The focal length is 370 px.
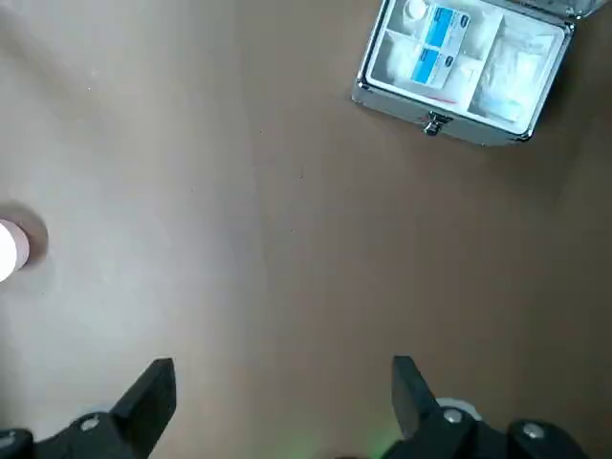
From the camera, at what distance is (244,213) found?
0.641 metres

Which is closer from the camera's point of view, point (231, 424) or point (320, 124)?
point (320, 124)

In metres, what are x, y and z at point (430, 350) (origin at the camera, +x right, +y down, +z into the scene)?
(0.223, 0.215, 0.665)

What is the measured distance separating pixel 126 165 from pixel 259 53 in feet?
0.972

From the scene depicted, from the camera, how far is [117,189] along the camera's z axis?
644mm

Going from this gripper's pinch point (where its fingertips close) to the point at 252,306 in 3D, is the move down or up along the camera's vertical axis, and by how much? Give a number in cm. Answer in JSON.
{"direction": "down", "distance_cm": 8.1}

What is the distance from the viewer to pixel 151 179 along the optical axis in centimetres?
63.8

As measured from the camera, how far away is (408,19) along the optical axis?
50.4cm

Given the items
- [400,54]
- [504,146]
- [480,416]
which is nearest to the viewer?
[400,54]

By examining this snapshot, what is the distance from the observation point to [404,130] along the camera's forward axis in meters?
0.611

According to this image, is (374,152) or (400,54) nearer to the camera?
(400,54)

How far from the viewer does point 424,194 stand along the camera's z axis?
0.625m

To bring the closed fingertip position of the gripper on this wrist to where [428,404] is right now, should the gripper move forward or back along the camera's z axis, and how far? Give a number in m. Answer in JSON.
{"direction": "back", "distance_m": 0.051}

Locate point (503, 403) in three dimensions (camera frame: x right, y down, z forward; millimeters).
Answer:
(360, 316, 675)

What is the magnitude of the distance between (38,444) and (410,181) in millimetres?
595

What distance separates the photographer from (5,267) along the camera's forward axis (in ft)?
2.124

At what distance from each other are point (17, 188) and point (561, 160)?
0.936m

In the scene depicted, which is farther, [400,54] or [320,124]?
[320,124]

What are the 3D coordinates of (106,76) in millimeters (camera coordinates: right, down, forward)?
(-336, -259, 615)

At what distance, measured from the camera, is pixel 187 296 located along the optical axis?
0.668 m

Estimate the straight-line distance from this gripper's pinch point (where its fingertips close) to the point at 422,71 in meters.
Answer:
0.475

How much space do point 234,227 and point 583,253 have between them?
60.2 centimetres

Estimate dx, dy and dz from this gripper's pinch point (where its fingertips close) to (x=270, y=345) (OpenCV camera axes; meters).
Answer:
(-0.059, 0.155, 0.520)

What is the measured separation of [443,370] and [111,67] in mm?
781

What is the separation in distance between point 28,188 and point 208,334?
0.411 metres

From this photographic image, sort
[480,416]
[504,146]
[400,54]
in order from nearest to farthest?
[400,54], [504,146], [480,416]

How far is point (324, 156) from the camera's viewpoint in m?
0.622
